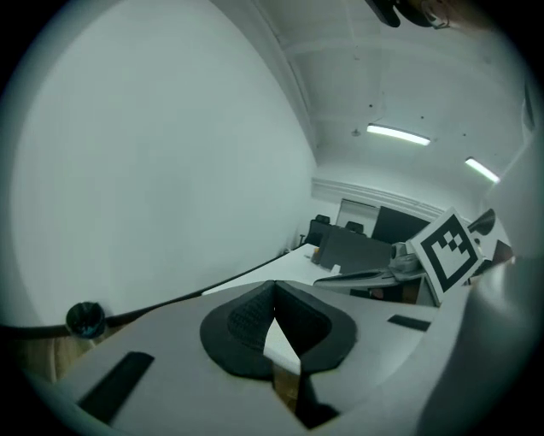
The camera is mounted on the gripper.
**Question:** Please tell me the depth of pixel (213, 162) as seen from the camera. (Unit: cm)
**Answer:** 91 cm or so.

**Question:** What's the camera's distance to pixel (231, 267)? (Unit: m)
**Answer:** That's 1.41 m.

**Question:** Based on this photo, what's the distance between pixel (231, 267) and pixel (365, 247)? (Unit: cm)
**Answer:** ~134 cm

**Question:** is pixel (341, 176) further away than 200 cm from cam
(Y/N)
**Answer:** Y.

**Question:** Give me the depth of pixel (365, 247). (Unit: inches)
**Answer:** 23 in, roughly.

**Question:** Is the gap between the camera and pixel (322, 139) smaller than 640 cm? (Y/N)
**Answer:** Y.

